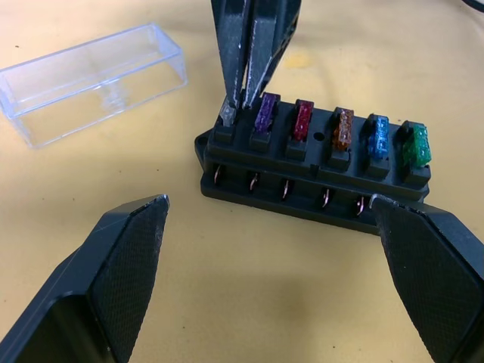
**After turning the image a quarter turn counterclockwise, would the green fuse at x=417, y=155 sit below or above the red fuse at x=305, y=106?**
Above

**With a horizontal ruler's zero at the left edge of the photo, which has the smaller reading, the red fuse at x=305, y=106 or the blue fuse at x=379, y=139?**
The red fuse

